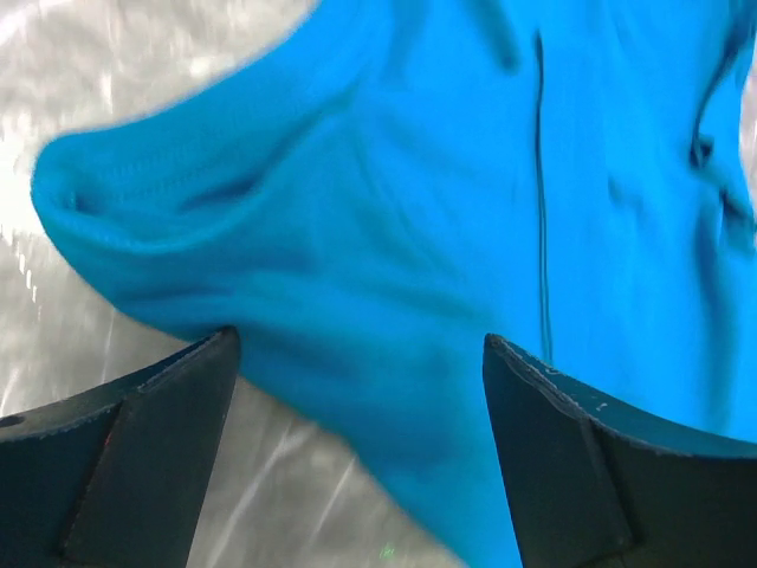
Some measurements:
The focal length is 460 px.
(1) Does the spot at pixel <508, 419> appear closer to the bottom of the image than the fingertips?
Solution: yes
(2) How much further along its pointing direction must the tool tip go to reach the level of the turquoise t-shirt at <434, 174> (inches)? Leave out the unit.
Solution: 3.1
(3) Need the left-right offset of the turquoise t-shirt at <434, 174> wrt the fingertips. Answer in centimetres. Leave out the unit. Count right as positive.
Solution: 2.9
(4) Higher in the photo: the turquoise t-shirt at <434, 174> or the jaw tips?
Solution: the turquoise t-shirt at <434, 174>
